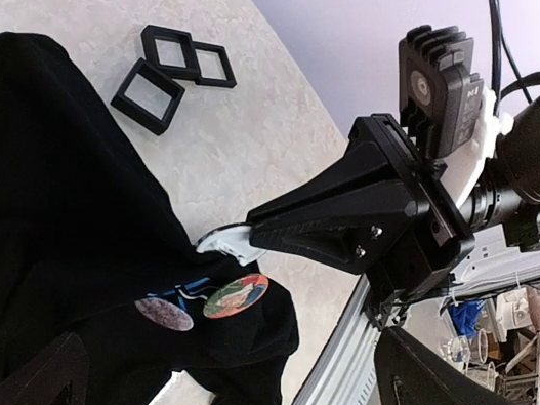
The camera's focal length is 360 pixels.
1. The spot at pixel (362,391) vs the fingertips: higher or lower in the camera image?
Lower
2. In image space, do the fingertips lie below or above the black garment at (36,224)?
Below
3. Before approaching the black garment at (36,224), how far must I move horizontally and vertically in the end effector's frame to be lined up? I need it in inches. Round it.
6 in to the left, 3 in down
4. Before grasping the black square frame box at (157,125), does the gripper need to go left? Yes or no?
Yes
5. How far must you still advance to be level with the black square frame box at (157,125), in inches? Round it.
13 in
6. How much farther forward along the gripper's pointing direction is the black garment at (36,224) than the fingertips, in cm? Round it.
17 cm
